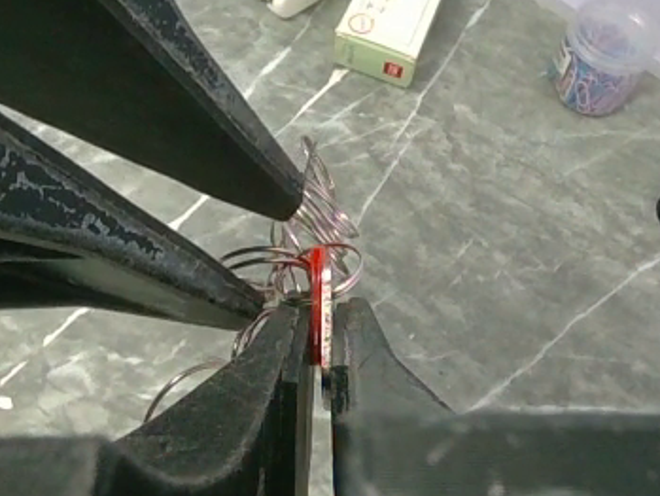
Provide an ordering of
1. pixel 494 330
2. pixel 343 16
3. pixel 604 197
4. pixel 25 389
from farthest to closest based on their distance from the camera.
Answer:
pixel 343 16
pixel 604 197
pixel 494 330
pixel 25 389

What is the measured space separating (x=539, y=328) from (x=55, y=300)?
0.347 m

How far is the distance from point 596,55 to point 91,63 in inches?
16.55

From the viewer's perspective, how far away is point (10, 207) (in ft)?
0.295

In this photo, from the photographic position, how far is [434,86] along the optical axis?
19.92 inches

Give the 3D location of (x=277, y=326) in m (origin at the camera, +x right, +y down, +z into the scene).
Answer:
(-0.009, 0.013, 0.124)

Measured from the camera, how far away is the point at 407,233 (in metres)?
0.450

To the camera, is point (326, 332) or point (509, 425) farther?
point (326, 332)

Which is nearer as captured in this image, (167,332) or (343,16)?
(167,332)

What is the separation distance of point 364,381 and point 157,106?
5.8cm

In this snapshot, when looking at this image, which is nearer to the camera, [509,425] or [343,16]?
[509,425]

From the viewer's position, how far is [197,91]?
11.7 cm

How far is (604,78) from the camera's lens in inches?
18.84

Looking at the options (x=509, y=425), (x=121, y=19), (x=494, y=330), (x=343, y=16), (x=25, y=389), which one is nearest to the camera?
(x=509, y=425)

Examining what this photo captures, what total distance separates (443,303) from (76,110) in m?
0.323

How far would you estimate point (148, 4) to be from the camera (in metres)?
0.107

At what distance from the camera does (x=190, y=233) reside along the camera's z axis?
436 mm

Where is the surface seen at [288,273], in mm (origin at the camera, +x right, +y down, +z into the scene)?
(-8, 5, 146)

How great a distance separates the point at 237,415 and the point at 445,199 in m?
0.390

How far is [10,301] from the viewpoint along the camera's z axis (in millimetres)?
126

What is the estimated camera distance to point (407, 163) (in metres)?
0.474

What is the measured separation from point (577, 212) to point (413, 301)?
0.129 m

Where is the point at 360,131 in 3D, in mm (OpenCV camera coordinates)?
(20, -76, 482)
